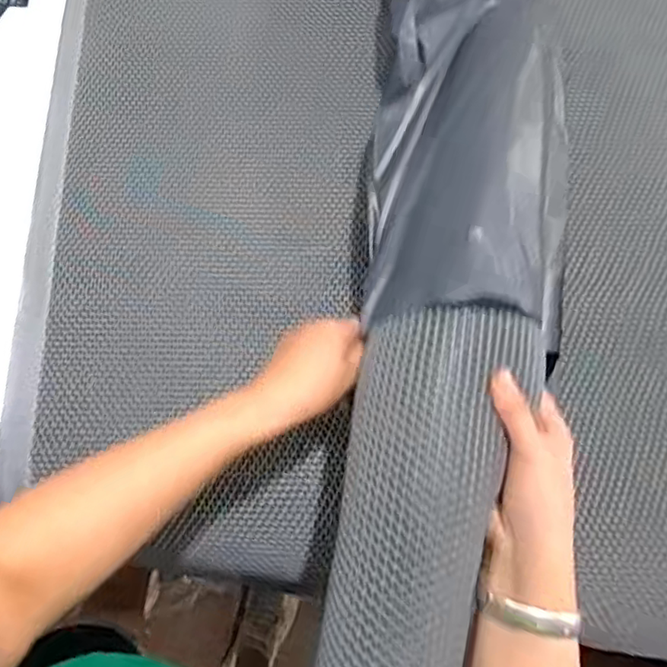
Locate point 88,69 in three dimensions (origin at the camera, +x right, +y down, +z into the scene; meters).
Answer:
(-0.273, -0.294, 0.606)

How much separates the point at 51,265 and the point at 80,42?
264 millimetres

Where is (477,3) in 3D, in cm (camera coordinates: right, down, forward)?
(14.2, -33.3, 59.6)

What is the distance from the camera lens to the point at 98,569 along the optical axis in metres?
0.38

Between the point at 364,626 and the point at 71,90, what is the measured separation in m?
0.57

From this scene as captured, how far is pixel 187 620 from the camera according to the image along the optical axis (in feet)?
4.15

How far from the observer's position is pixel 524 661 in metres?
0.42

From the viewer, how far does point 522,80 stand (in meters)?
0.57

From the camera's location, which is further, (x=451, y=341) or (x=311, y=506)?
(x=311, y=506)

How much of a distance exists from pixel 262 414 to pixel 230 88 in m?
0.41

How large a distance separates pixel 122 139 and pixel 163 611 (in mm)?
993

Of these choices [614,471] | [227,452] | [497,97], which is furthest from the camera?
[614,471]

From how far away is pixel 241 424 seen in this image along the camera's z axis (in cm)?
43.8

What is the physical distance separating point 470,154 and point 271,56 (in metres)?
0.29

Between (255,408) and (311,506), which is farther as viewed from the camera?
(311,506)

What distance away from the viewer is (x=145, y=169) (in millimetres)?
617

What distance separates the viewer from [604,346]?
84.2 centimetres

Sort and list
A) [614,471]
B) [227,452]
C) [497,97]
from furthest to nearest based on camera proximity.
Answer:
1. [614,471]
2. [497,97]
3. [227,452]

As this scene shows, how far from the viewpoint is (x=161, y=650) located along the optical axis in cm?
123.2

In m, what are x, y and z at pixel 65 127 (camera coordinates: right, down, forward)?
(-0.290, -0.223, 0.593)

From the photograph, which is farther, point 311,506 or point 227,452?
point 311,506

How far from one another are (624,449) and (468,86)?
50.9 centimetres

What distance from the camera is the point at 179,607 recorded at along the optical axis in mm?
1264
